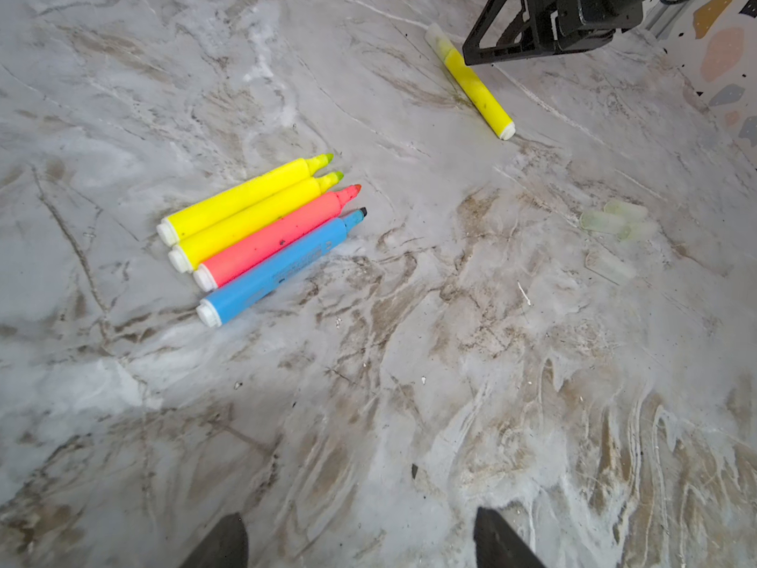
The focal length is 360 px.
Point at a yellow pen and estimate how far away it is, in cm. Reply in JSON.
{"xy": [210, 210], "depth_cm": 19.9}
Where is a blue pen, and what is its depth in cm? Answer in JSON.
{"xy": [225, 302], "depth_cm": 18.2}
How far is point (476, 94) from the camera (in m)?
0.337
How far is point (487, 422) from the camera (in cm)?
21.6
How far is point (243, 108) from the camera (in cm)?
25.5
